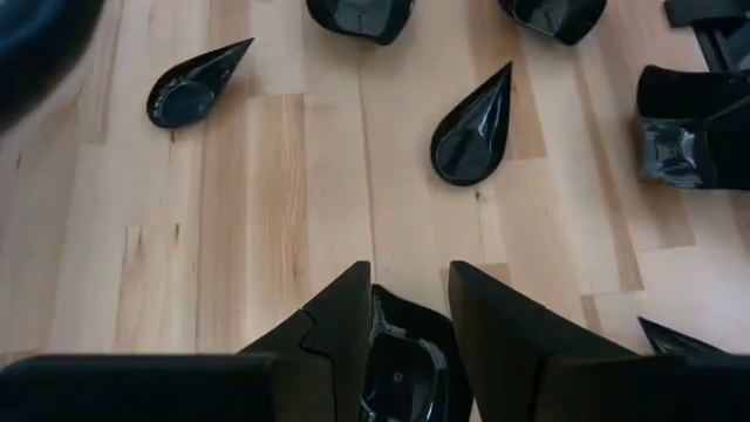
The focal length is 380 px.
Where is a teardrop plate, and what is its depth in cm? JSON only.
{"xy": [471, 117], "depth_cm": 27.2}
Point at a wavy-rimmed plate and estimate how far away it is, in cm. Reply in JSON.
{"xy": [404, 374], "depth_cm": 22.9}
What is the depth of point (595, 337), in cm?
6.4
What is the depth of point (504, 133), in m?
0.269
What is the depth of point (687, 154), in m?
0.267
